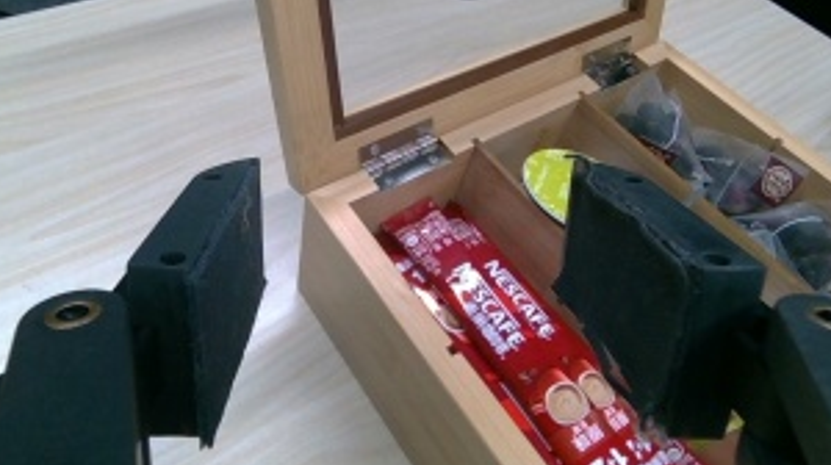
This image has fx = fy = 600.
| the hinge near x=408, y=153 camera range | 25.3 cm |
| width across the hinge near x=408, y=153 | 2.0 cm |
